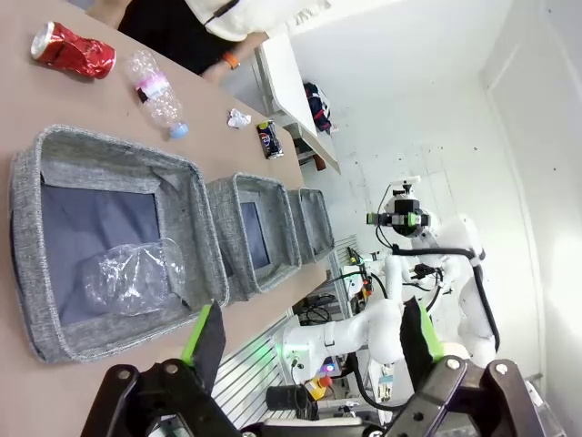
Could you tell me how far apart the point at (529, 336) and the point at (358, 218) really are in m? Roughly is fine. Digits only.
2.6

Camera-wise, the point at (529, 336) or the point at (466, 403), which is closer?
point at (466, 403)

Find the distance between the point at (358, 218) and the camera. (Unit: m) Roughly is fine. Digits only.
3.7

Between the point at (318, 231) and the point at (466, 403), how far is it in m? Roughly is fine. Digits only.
1.1

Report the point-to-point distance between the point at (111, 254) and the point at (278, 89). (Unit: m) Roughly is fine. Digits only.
1.2

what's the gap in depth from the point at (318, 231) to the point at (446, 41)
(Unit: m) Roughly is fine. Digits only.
1.3

